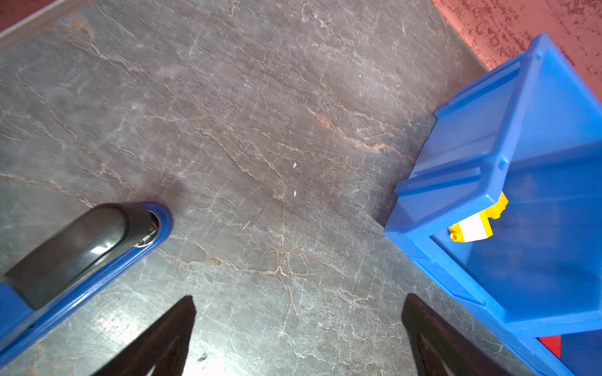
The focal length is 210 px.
Please report the distance between the lens and the point at 409,145.
A) 0.286 m
B) 0.143 m
A) 0.286 m
Please report the distance between the lens and the point at 354,281.
A) 0.324 m
B) 0.456 m
C) 0.164 m
D) 0.231 m
D) 0.231 m
Please report the distance between the lens and the point at 429,139.
A) 0.609 m
B) 0.287 m
B) 0.287 m
Please report the distance between the lens and the point at 185,228.
A) 0.189 m
B) 0.360 m
A) 0.189 m
